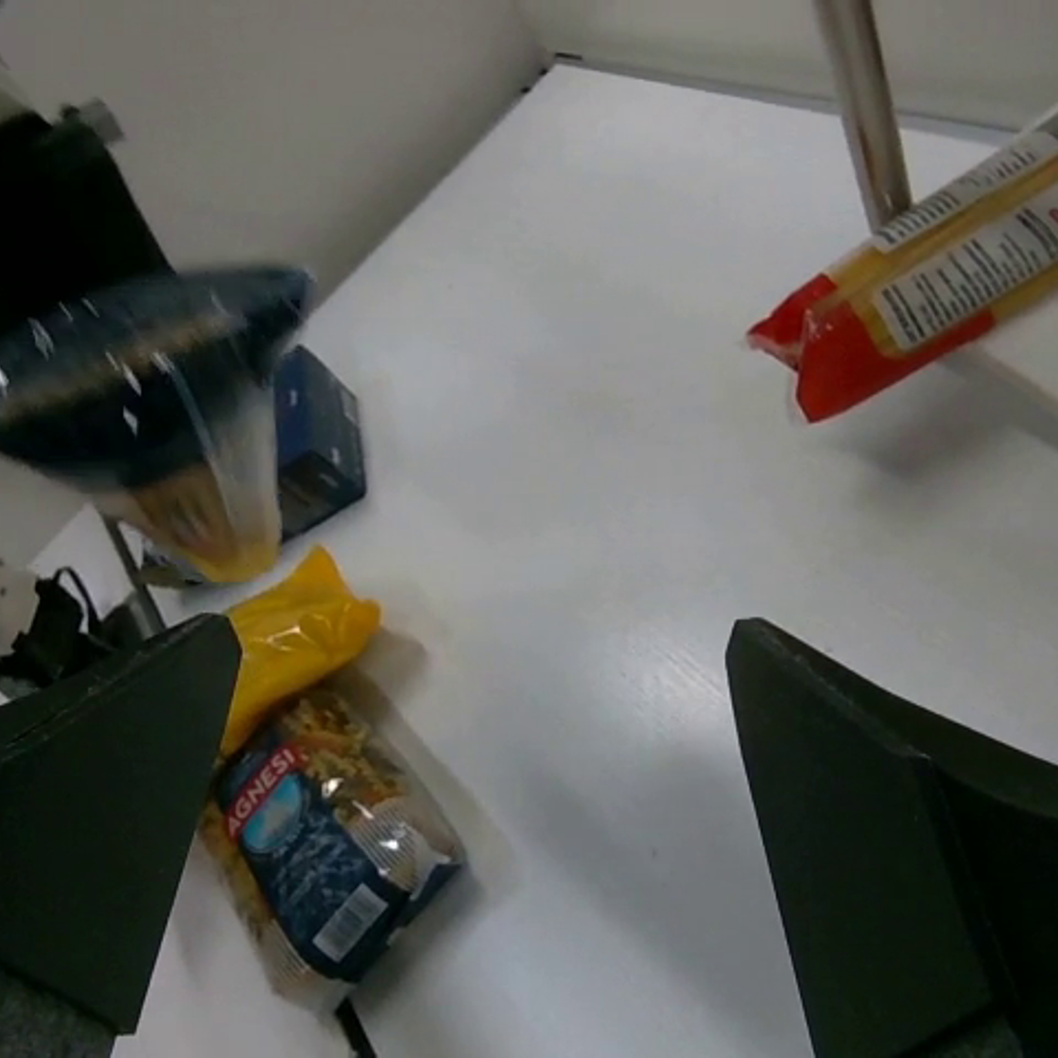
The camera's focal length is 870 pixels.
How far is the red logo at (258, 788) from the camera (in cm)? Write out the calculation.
Physical size ≈ 6.4 cm
Edges: (228, 821), (298, 748)
Size in the image = sqrt((298 - 228)^2 + (821 - 748)^2) = 101 px
Depth = focal length * physical size / size in the image = 870 * 6.4 / 101 = 55.1 cm
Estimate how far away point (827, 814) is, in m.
0.10
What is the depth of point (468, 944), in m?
0.49
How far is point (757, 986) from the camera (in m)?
0.41
